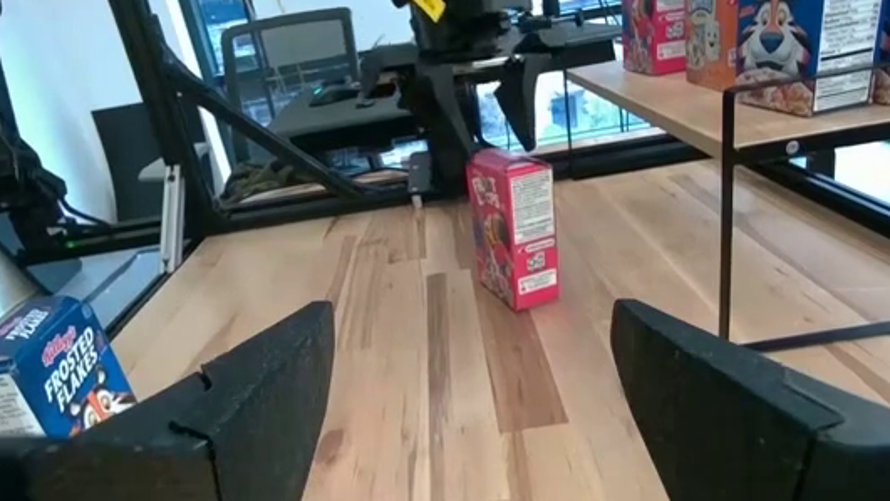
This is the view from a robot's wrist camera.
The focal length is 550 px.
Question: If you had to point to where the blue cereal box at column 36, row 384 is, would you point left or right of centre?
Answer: left

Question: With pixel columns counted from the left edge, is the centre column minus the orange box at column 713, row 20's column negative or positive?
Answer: negative

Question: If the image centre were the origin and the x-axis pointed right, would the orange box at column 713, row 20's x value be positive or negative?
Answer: positive

